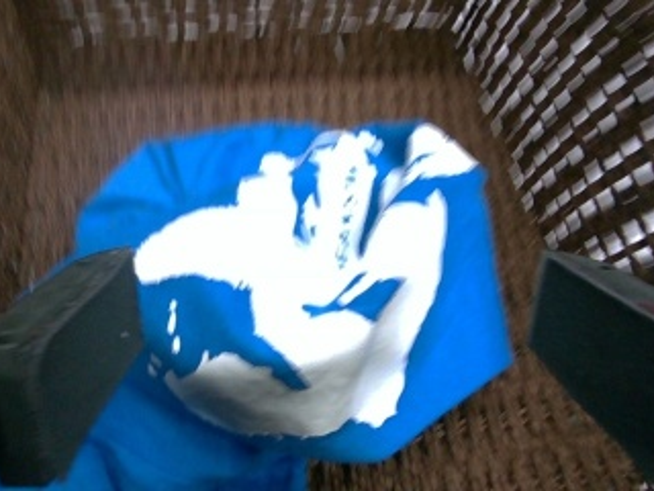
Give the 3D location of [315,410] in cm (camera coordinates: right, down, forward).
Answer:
(-0.3, 4.4, 11.9)

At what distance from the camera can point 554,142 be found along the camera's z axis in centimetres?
22.1

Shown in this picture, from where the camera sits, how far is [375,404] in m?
0.136

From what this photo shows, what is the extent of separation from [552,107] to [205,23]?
0.630 feet

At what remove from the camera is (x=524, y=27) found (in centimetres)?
23.2

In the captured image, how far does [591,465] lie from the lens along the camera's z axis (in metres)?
0.193

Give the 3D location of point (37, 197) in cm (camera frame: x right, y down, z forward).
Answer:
(-14.3, -2.4, 20.7)

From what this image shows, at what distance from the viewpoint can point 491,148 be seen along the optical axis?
0.849 ft

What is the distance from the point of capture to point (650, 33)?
171mm

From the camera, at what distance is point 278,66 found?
26.3 cm

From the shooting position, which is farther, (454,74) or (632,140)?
(454,74)

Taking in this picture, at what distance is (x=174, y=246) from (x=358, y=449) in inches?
3.15

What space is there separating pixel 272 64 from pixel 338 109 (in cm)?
4.9

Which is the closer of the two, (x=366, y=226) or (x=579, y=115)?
(x=366, y=226)

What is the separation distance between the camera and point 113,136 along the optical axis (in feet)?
0.743

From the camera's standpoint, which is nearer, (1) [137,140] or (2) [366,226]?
(2) [366,226]

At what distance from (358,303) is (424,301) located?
0.096 ft
